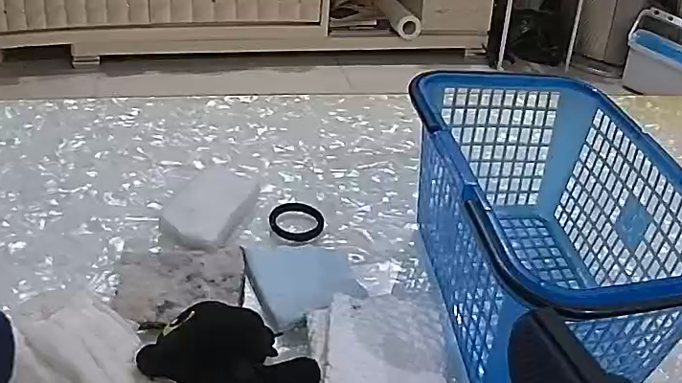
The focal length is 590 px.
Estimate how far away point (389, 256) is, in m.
0.459
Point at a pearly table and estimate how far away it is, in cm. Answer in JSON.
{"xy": [57, 185], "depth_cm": 53.7}
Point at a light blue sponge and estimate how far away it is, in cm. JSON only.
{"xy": [297, 285], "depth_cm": 41.8}
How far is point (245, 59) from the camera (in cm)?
186.3
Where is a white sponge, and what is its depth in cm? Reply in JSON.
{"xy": [211, 214], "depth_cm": 47.5}
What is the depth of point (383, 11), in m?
1.962
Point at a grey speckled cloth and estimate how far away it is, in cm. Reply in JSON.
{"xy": [177, 281], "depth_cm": 41.9}
